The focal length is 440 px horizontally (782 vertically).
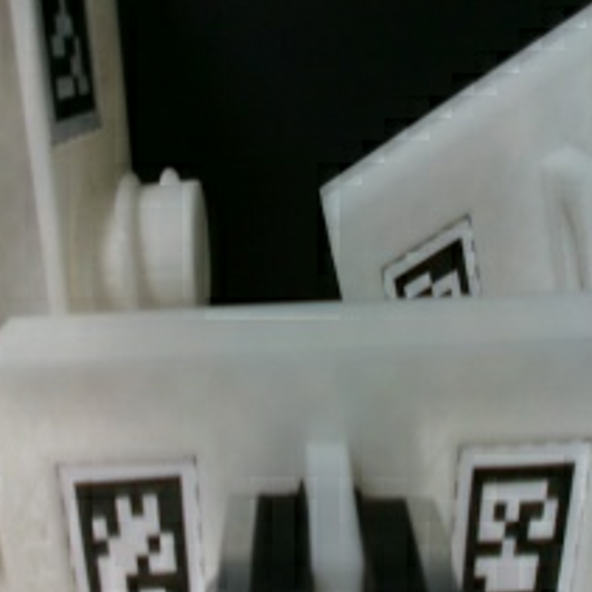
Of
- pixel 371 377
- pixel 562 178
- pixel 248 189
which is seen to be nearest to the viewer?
pixel 371 377

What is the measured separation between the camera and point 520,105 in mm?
121

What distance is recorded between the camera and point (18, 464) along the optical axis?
0.241 ft

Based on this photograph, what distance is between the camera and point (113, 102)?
0.117 m

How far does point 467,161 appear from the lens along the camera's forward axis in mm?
123

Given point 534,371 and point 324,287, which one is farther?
point 324,287

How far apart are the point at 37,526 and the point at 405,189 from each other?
0.320 feet

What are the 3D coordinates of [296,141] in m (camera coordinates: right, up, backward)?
(0.000, 0.026, -0.135)

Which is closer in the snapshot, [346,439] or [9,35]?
[346,439]

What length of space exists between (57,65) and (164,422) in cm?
5.2

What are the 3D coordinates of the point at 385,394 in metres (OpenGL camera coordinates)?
(0.015, -0.009, -0.073)

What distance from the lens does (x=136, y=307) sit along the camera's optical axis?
10.2 cm

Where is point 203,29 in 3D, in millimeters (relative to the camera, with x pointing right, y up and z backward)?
(-27, 44, -129)

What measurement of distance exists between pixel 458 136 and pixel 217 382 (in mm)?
84

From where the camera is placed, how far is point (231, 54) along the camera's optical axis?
0.130m

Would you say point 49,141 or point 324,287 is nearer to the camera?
point 49,141

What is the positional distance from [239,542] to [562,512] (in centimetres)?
5.7

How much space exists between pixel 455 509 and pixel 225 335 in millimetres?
43

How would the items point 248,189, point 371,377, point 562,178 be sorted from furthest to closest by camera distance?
point 248,189 → point 562,178 → point 371,377

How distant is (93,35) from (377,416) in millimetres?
86

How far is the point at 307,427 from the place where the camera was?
7.4 centimetres

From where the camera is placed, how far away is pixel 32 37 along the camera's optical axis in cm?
8.5

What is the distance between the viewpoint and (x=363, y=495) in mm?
76
